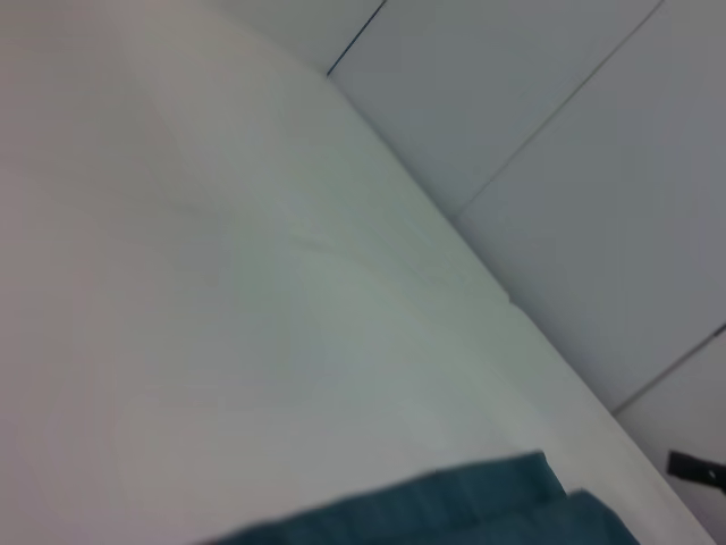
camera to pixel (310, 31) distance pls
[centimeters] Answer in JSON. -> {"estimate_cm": 122.0}
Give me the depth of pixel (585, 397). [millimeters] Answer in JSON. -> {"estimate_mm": 875}
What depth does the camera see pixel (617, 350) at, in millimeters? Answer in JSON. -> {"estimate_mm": 940}
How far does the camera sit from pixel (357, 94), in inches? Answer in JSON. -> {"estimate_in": 50.2}
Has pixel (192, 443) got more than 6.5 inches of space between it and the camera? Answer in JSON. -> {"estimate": true}
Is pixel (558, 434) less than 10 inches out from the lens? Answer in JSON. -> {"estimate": false}
